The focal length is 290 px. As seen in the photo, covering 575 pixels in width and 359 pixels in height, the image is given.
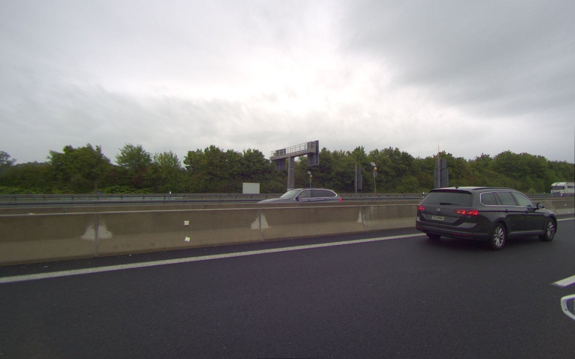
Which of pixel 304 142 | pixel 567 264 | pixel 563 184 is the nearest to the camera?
pixel 567 264

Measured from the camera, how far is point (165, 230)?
645 cm

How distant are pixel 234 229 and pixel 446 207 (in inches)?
192

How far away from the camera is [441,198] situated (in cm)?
659

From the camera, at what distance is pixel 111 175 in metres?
62.1

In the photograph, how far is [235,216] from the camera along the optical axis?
7198 millimetres

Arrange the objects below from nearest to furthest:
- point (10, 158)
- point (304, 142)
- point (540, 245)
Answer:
point (540, 245)
point (304, 142)
point (10, 158)

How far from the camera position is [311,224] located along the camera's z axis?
8.32 meters

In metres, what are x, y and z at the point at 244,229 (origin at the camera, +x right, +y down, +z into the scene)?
(-1.11, 1.14, 7.29)

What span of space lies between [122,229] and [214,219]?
189 centimetres

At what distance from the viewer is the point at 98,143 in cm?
4587

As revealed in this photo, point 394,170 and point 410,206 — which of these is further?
point 394,170

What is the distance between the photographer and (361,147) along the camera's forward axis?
7865 centimetres

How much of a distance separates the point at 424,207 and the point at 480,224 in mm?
1351

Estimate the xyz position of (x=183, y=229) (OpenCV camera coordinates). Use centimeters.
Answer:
(-238, 104, 661)

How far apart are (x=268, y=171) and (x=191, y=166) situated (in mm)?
17868

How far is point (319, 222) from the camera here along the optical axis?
8.45 m

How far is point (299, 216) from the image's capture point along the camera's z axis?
8.17 meters

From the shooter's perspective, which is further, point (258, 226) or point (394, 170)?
point (394, 170)

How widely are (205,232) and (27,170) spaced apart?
73006 millimetres

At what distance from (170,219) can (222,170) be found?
202ft

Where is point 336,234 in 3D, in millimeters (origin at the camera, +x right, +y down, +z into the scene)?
(1347, 1450, 8427)

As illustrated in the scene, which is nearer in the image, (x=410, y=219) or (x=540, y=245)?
(x=410, y=219)
